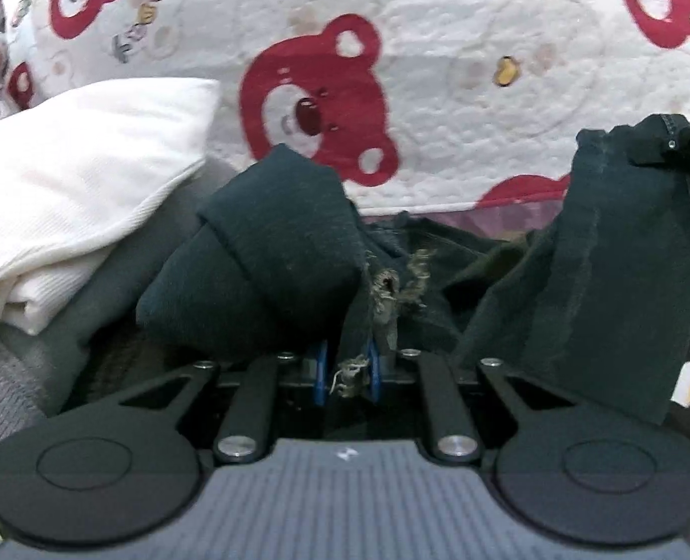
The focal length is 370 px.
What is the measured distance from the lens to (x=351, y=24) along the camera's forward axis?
389mm

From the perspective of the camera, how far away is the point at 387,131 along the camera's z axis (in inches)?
18.33

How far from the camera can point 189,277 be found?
120 millimetres

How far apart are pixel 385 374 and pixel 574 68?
0.486 meters

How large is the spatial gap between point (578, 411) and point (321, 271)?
0.085 meters

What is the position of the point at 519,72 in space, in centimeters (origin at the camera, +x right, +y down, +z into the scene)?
(22.3, -25.9, 38.4)

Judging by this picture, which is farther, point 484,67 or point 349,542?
point 484,67

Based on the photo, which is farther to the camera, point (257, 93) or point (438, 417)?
point (257, 93)

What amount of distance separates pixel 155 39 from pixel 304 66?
0.826 ft

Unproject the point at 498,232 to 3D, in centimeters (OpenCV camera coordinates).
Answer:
(22.0, -6.6, 50.4)

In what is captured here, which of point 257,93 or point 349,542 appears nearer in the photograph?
point 349,542

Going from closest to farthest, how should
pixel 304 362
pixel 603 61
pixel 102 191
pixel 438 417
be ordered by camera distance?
pixel 438 417 < pixel 304 362 < pixel 102 191 < pixel 603 61

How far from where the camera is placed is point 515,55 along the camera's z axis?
37.3 centimetres

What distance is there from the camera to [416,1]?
1.179 ft

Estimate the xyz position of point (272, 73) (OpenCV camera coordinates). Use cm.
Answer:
(-9.8, -27.6, 44.3)

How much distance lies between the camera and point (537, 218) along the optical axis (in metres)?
0.481

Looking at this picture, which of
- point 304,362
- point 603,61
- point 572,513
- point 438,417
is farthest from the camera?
point 603,61

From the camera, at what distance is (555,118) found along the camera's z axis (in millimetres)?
406

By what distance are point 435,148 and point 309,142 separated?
173mm

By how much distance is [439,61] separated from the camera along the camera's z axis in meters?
0.398

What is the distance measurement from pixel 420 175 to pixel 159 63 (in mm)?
432

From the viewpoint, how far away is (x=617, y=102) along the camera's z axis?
0.368 metres

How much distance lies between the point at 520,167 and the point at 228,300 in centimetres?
46.1
